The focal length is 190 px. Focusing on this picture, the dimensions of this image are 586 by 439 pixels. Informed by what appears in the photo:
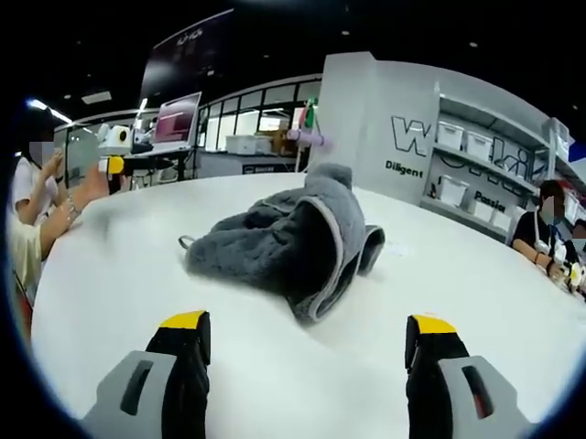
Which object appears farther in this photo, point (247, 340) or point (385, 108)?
point (385, 108)

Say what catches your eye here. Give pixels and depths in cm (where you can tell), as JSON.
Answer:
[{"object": "towel", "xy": [293, 242], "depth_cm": 20.1}, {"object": "screen", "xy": [178, 119], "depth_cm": 63.4}, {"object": "table", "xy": [476, 275]}]

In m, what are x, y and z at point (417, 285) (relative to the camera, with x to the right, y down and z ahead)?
(0.162, 0.082, 0.232)

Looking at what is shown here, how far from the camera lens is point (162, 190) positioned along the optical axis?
49.3cm

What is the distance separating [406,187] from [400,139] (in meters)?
0.65

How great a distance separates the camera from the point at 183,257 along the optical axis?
22.1 cm

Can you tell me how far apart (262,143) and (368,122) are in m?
1.50

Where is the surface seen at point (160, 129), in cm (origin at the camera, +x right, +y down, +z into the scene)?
(-72.0, -49.9, 68.0)

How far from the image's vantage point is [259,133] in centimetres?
303.6

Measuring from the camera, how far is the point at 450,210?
1.46 meters

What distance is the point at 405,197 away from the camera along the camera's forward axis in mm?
2269

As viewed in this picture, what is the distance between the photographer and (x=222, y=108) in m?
4.98

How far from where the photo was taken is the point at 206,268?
0.663ft

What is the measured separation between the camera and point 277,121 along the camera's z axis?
3888mm

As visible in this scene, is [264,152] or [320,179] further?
[264,152]

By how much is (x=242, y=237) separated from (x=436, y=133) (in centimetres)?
199.6

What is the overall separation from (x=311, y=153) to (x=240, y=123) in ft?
10.62

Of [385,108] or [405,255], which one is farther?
[385,108]
